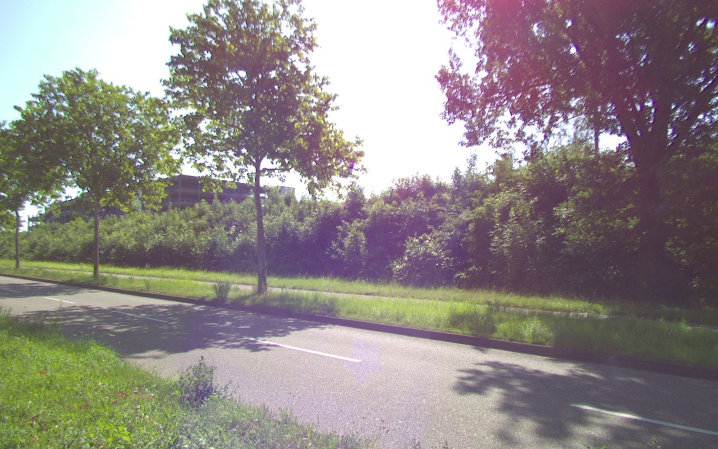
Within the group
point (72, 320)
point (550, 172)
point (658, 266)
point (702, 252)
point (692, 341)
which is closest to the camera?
point (692, 341)

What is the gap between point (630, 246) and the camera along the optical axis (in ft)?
58.5

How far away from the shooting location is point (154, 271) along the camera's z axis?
37.5m

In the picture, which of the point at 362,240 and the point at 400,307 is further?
the point at 362,240

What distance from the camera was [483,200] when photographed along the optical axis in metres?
25.5

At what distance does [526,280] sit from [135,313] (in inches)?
630

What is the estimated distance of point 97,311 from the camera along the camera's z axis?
42.2 ft

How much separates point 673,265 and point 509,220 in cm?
748

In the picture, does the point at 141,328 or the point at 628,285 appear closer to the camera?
the point at 141,328

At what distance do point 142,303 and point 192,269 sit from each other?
2427 centimetres

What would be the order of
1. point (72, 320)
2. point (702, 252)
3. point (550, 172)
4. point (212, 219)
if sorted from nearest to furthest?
point (72, 320)
point (702, 252)
point (550, 172)
point (212, 219)

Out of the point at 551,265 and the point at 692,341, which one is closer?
the point at 692,341

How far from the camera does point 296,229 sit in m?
31.5

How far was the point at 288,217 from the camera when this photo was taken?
3286 cm

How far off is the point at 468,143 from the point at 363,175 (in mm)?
4583

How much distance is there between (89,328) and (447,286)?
1648 cm

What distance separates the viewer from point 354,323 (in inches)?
440

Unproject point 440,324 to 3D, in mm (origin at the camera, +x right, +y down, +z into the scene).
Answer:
(1744, 2090, 10138)

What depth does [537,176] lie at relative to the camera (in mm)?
25600

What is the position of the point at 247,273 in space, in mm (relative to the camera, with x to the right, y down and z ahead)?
(-7538, 3170, 31016)

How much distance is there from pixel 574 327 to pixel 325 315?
5.67 meters

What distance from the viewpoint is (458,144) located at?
1983 centimetres

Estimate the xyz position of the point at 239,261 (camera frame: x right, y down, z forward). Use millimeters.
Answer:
(-8810, 2663, 33902)
